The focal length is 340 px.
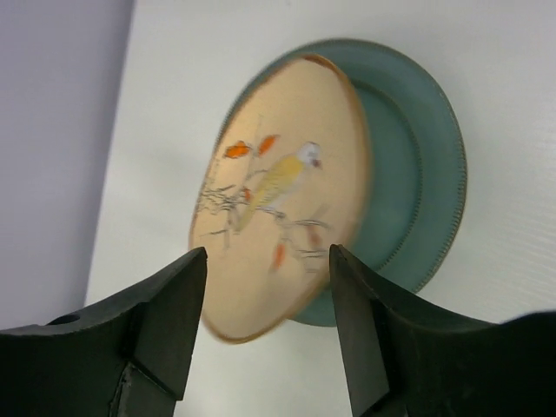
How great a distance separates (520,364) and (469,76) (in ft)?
0.727

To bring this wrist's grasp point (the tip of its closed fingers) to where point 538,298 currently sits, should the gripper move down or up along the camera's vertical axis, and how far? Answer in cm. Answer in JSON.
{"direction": "down", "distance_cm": 3.0}

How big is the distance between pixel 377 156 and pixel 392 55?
0.066 meters

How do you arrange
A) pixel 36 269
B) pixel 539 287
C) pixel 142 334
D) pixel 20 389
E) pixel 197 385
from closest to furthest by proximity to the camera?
pixel 20 389 < pixel 142 334 < pixel 539 287 < pixel 197 385 < pixel 36 269

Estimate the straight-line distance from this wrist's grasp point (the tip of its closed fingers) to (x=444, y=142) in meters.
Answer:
0.131

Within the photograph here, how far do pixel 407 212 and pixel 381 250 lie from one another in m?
0.031

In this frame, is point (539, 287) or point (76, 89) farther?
point (76, 89)

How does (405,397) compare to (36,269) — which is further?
(36,269)

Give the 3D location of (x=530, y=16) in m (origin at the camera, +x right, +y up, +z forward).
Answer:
(0.143, 0.111, 0.194)

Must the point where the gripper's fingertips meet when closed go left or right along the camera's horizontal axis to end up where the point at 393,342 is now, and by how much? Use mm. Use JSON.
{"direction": "right", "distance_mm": 27}

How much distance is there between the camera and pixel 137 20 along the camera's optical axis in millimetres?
427

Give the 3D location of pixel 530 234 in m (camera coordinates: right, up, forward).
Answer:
(0.142, -0.013, 0.192)

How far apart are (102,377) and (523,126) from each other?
9.08 inches

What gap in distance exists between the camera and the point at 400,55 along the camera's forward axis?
217 mm

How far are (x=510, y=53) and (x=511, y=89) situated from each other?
0.071ft

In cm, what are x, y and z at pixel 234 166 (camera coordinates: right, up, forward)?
(-3.6, 3.6, 28.0)

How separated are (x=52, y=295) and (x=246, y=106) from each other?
0.421 metres

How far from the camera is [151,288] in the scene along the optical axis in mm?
97

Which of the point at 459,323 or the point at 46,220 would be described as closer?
the point at 459,323

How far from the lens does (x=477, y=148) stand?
0.681ft

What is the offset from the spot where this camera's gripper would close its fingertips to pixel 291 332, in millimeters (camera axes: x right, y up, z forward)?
(15, -82, 136)

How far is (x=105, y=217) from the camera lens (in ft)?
1.528

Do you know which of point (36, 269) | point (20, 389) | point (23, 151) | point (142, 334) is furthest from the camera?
point (36, 269)

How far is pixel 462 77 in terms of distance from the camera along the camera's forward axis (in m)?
0.213

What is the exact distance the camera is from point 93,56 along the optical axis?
1.431 feet

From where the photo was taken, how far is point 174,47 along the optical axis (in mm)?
382

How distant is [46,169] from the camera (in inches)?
17.13
